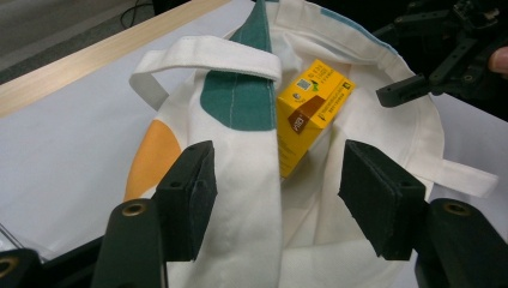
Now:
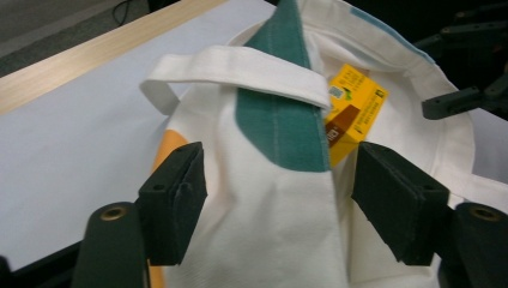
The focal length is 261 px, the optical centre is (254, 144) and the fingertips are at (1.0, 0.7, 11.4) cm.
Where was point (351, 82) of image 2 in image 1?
[319, 75]
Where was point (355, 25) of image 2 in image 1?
[326, 24]
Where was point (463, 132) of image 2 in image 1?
[432, 119]
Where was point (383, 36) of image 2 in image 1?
[352, 32]
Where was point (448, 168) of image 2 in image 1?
[421, 154]
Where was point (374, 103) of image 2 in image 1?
[340, 94]
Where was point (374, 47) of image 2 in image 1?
[345, 43]
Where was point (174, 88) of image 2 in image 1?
[160, 81]
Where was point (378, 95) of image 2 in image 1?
[344, 87]
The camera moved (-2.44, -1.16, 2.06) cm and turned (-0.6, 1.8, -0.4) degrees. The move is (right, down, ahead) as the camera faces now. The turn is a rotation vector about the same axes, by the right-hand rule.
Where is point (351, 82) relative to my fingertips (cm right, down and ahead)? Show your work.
In image 1: (319, 75)
Lens distortion: small
Without the rotation = (319, 75) rotated by (0.6, -1.8, 0.4) degrees = (311, 73)
Disparity in x = 311 − 351 = -40 px
Pixels from centre = 311 − 254 = 57 px
Depth = (focal length × move right − pixels from centre × move ahead) / disparity = (261 × (-2.44) − 57 × 2.06) / (-40) = (-636.84 − 117.42) / (-40) = -754.26 / (-40) = 18.9 cm
Right of the camera = (x − centre x) × depth / focal length = (351 − 254) × 18.9 / 261 = 7.0 cm
Down from the camera = (y − centre y) × depth / focal length = (82 − 144) × 18.9 / 261 = -4.5 cm
Offset = (right, down, depth) − fingertips = (7.0, -4.5, 18.9) − (1.0, 0.7, 11.4) = (6.0, -5.2, 7.5) cm
Would closing now pinch that exact spot? no
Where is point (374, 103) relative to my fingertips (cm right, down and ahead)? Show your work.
In image 1: (340, 94)
Lens distortion: small
Without the rotation = (340, 94) rotated by (0.6, -1.8, 0.4) degrees = (332, 92)
Disparity in x = 332 − 374 = -42 px
Pixels from centre = 332 − 254 = 78 px
Depth = (focal length × move right − pixels from centre × move ahead) / disparity = (261 × (-2.44) − 78 × 2.06) / (-42) = (-636.84 − 160.68) / (-42) = -797.52 / (-42) = 19.0 cm
Right of the camera = (x − centre x) × depth / focal length = (374 − 254) × 19.0 / 261 = 8.7 cm
Down from the camera = (y − centre y) × depth / focal length = (103 − 144) × 19.0 / 261 = -3.0 cm
Offset = (right, down, depth) − fingertips = (8.7, -3.0, 19.0) − (1.0, 0.7, 11.4) = (7.7, -3.7, 7.6) cm
Would closing now pinch that exact spot? no
